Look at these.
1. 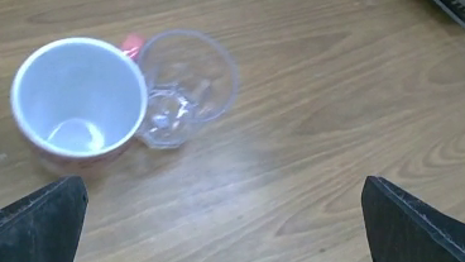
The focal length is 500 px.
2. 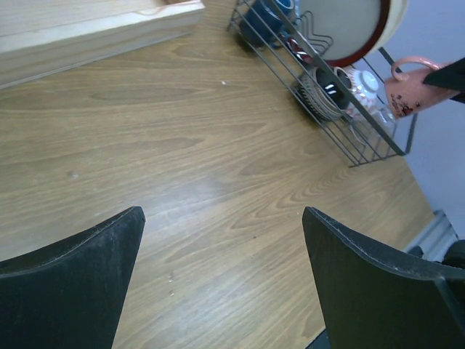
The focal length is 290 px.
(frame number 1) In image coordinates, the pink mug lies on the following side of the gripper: left.
